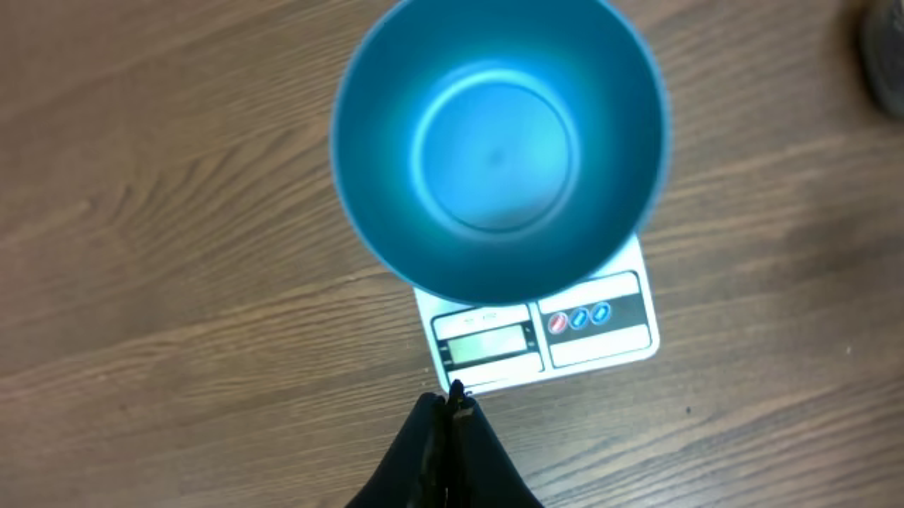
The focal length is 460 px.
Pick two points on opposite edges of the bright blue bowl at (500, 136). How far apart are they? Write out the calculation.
Real size ≈ 16.5 cm
Edge pixels: (332, 152), (667, 152)
Size in the image = 667 - 332 = 335 px
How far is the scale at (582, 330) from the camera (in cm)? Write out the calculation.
Real size ≈ 15.3 cm
Edge pixels: (429, 348), (650, 294)
Size in the image = √((650 - 429)² + (348 - 294)²) = 228 px
Depth = focal length · real size / size in the image = 460 · 15.3 / 228 = 30.9 cm
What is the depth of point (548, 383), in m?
0.330
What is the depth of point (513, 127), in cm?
28.8
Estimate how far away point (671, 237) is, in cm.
31.5
